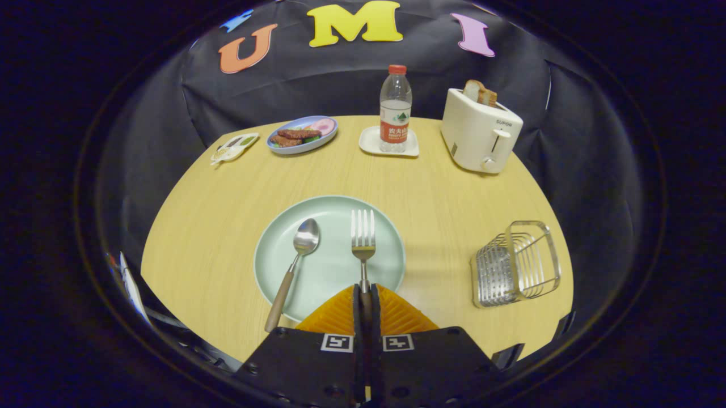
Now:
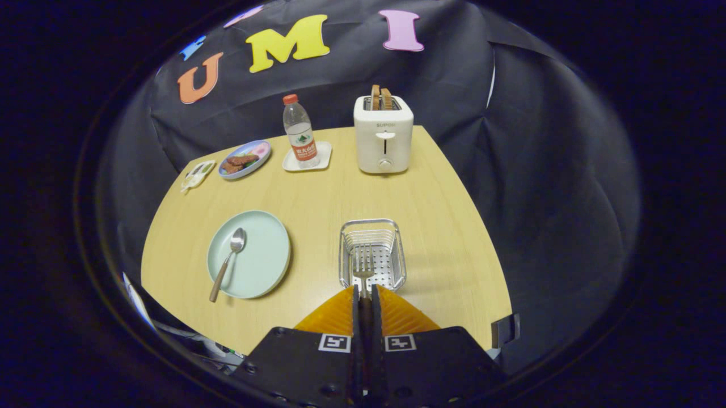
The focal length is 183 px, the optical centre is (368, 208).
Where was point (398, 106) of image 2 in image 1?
[499, 106]
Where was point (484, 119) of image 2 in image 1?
[539, 131]
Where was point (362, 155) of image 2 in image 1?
[468, 150]
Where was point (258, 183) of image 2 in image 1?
[327, 162]
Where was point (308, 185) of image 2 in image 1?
[400, 173]
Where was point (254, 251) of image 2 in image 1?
[337, 254]
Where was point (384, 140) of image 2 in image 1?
[497, 138]
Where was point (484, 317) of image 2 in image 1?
[554, 316]
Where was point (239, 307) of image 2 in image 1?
hidden
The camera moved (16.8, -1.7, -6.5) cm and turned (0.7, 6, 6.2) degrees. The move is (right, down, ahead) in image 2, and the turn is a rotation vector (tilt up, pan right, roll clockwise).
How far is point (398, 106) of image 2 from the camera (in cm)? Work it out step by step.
In image 1: (499, 106)
Lens distortion: too large to triangulate
Estimated depth ~ 36.0 cm
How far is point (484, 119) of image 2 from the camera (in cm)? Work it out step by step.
In image 1: (539, 131)
Lens distortion: too large to triangulate
Estimated depth ~ 61.2 cm
